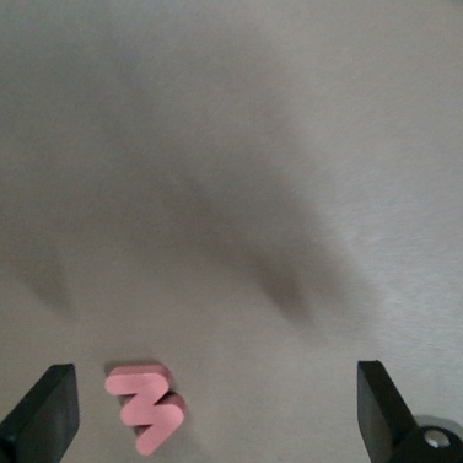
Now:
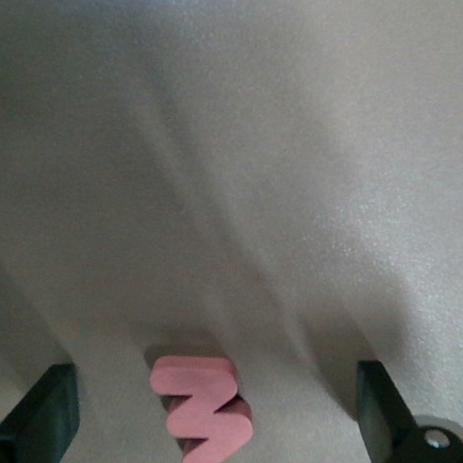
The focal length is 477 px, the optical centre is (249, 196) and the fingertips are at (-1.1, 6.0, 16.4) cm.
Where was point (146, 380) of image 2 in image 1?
[104, 385]
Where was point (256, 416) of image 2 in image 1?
[188, 406]
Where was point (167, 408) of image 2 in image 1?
[124, 405]
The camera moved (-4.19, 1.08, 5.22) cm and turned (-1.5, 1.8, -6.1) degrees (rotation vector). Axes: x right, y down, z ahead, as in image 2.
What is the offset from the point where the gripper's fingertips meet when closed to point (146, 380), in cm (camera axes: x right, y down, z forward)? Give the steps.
In image 1: (104, 385)
Lens distortion: small
Without the rotation = (104, 385) rotated by (1.5, -1.8, 6.1) degrees = (70, 355)
Disparity in x = 70 − 146 = -76 px
Pixels from centre = 70 − 249 = -179 px
Depth = (focal length × move right − pixels from centre × move ahead) / disparity = (477 × (-4.19) − (-179) × 5.22) / (-76) = (-1998.63 − (-934.38)) / (-76) = -1064.25 / (-76) = 14.0 cm
Right of the camera = (x − centre x) × depth / focal length = (146 − 249) × 14.0 / 477 = -3.0 cm
Down from the camera = (y − centre y) × depth / focal length = (380 − 196) × 14.0 / 477 = 5.4 cm
From the fingertips = (right, down, depth) − fingertips = (-3.0, 5.4, 14.0) − (-1.1, 6.0, 16.4) = (-1.9, -0.6, -2.4) cm
Between the fingers? yes
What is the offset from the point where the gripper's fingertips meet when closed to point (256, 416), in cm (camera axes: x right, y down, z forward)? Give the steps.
In image 1: (188, 406)
Lens distortion: small
Without the rotation = (188, 406) rotated by (1.5, -1.8, 6.1) degrees = (152, 384)
Disparity in x = 152 − 256 = -104 px
Pixels from centre = 152 − 249 = -97 px
Depth = (focal length × move right − pixels from centre × move ahead) / disparity = (477 × (-4.19) − (-97) × 5.22) / (-104) = (-1998.63 − (-506.34)) / (-104) = -1492.29 / (-104) = 14.3 cm
Right of the camera = (x − centre x) × depth / focal length = (256 − 249) × 14.3 / 477 = 0.2 cm
Down from the camera = (y − centre y) × depth / focal length = (416 − 196) × 14.3 / 477 = 6.6 cm
From the fingertips = (right, down, depth) − fingertips = (0.2, 6.6, 14.3) − (-1.1, 6.0, 16.4) = (1.3, 0.6, -2.1) cm
Between the fingers? yes
